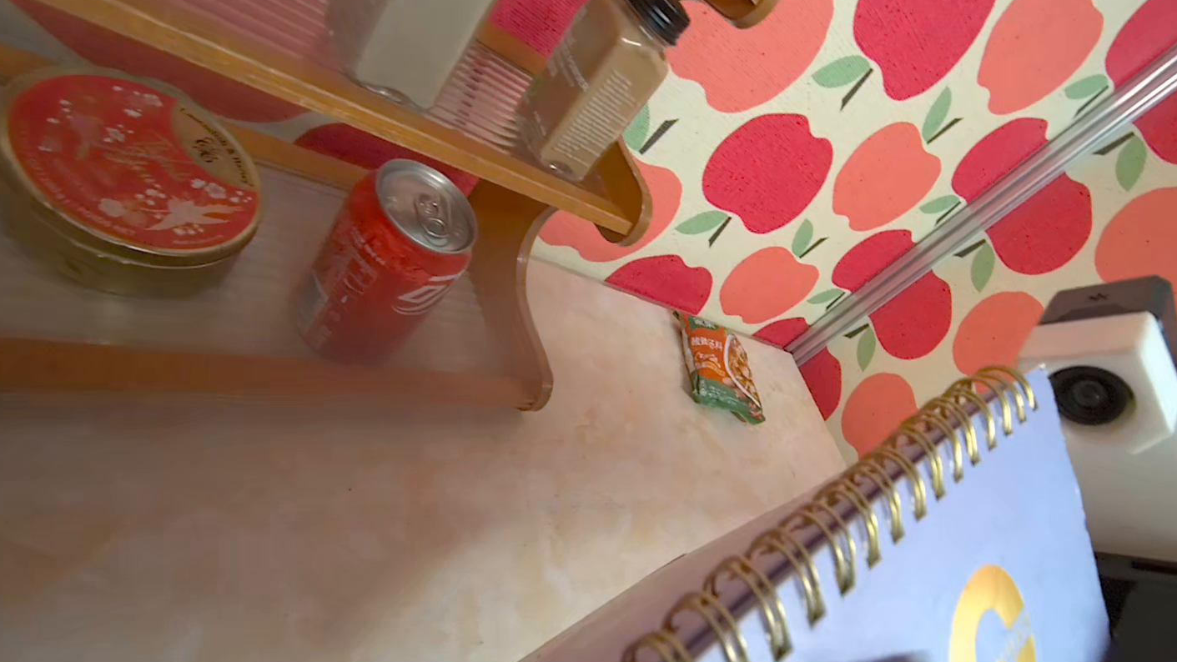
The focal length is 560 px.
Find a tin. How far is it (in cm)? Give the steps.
Pixel: (128, 183)
Edges: (93, 287), (150, 82)
Apparent size = sqrt((150 - 93)^2 + (287 - 82)^2) = 213 px
Real size: about 10.4 cm
Depth = focal length * real size / apparent size = 560 * 10.4 / 213 = 27.3 cm
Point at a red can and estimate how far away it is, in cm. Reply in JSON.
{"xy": [395, 257], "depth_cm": 27.4}
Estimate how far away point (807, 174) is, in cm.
66.6
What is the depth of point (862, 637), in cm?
8.1
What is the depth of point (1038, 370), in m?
0.118
